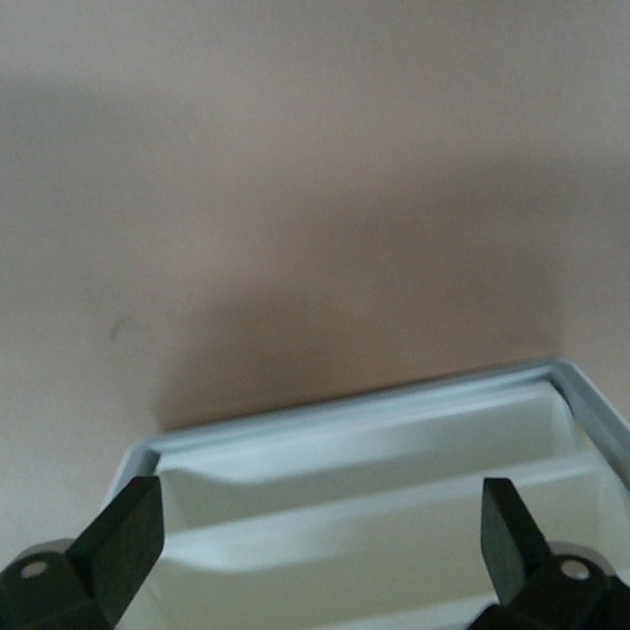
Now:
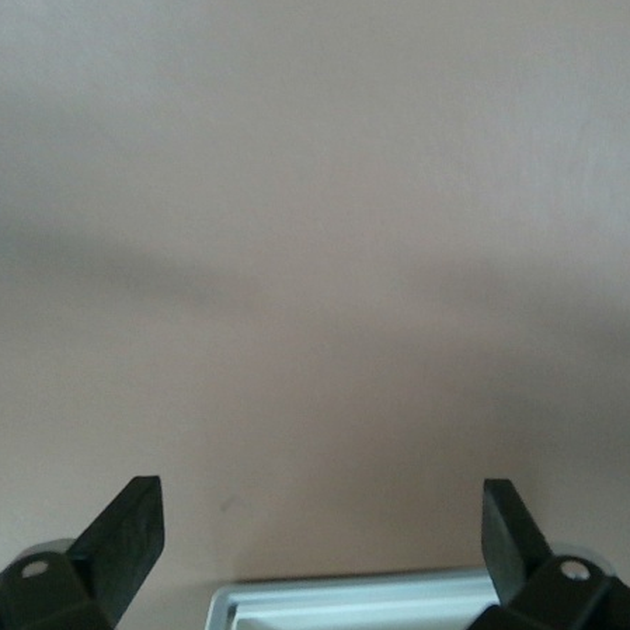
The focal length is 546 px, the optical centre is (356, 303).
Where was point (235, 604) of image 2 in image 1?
[155, 454]
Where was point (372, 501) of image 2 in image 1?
[310, 297]
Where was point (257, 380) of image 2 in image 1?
[98, 134]
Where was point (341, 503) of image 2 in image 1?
[268, 305]
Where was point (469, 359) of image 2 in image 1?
[408, 50]
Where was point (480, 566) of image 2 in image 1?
[475, 369]
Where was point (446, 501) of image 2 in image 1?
[414, 284]
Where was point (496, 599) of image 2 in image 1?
[498, 405]
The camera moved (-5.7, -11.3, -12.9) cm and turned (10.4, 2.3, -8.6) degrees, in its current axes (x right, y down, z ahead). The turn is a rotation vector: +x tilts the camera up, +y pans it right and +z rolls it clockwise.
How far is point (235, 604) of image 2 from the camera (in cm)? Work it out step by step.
Same point in image 1: (155, 454)
Lens distortion: small
Corrected for the turn = (155, 454) rotated by (-10.4, -2.3, 8.6) degrees = (85, 534)
Disparity in x = 85 - 235 = -150 px
Pixels from centre = 85 - 356 = -271 px
Depth = (focal length · move right - pixels from centre · move ahead) / disparity = (546 · (-5.7) - (-271) · (-12.9)) / (-150) = (-3112.2 - 3495.9) / (-150) = -6608.1 / (-150) = 44.1 cm
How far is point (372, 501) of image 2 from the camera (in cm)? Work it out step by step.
Same point in image 1: (310, 297)
Lens distortion: small
Corrected for the turn = (310, 297) rotated by (-10.4, -2.3, 8.6) degrees = (281, 388)
Disparity in y = 388 - 501 = -113 px
Pixels from centre = 388 - 303 = 85 px
Depth = (focal length · move down - pixels from centre · move ahead) / disparity = (546 · (-11.3) - 85 · (-12.9)) / (-113) = (-6169.8 - (-1096.5)) / (-113) = -5073.3 / (-113) = 44.9 cm
